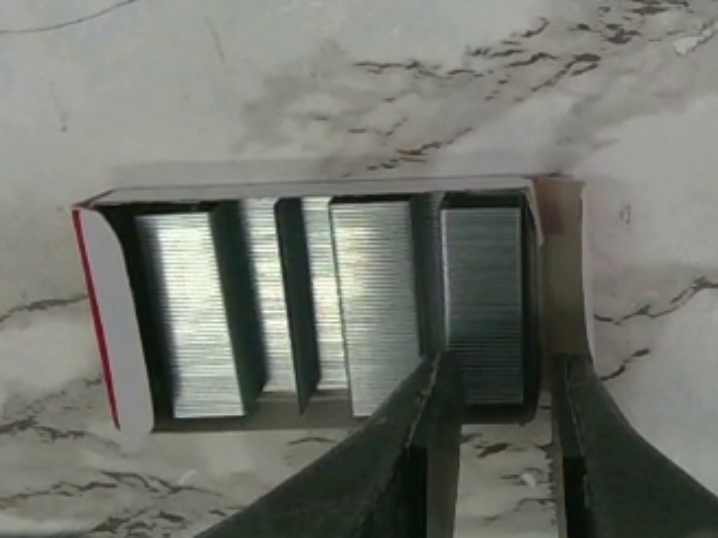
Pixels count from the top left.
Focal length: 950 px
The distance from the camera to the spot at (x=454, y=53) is 14.4 cm.
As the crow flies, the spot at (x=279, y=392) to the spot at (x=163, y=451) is 2.6 cm.
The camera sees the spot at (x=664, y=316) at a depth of 15.2 cm.
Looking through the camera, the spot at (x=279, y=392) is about 16.6 cm away.
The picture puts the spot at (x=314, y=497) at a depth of 9.2 cm.
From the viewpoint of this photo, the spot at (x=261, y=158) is 15.5 cm away.
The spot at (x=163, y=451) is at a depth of 17.7 cm.
